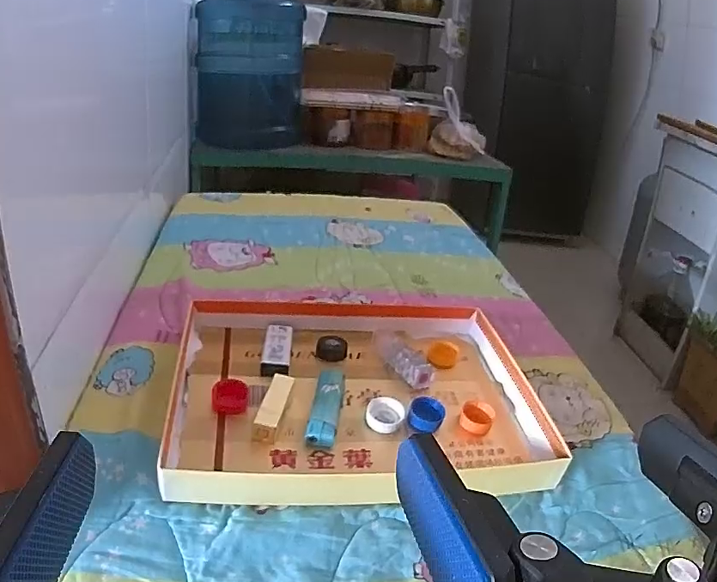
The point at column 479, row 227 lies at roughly 2.450 metres from the camera.
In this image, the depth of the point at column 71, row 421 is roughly 0.366 metres.
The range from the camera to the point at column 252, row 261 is 0.675 metres.
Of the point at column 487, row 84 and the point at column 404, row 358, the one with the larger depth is the point at column 487, row 84.
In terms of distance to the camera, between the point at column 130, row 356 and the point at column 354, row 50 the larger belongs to the point at column 354, row 50.
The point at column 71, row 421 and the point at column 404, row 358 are 0.292 metres apart.
